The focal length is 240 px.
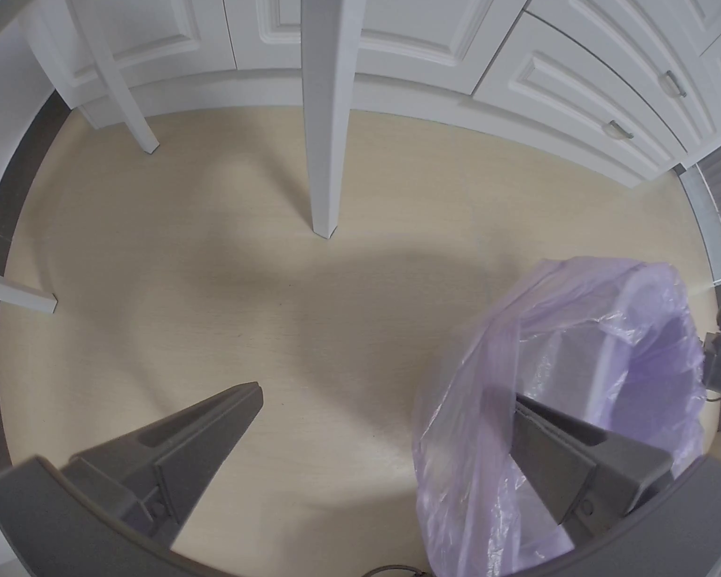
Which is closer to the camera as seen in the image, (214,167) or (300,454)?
(300,454)

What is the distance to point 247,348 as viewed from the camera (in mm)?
283

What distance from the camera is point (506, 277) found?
357mm

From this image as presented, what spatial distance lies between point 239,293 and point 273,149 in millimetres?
239

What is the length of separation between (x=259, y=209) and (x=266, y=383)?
23.2cm

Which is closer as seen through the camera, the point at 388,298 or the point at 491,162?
the point at 388,298

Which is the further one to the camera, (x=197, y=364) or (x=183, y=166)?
(x=183, y=166)

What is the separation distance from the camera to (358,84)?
33.3 cm

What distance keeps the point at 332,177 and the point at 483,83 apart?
0.36m

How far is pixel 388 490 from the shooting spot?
0.870 feet

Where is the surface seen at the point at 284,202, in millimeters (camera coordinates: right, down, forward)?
(-110, -122, 332)

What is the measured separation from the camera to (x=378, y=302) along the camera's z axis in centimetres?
31.9

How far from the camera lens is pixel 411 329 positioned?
317mm

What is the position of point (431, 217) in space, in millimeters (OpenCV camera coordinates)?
(110, -109, 360)

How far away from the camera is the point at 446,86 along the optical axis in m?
0.32

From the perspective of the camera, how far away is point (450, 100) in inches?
13.95

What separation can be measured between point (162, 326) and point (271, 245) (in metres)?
0.19

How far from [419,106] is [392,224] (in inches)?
10.03

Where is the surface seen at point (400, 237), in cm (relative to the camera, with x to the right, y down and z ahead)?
(5.7, -7.3, 34.5)

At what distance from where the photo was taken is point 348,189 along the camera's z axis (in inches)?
13.82

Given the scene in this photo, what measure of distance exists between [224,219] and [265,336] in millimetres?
176
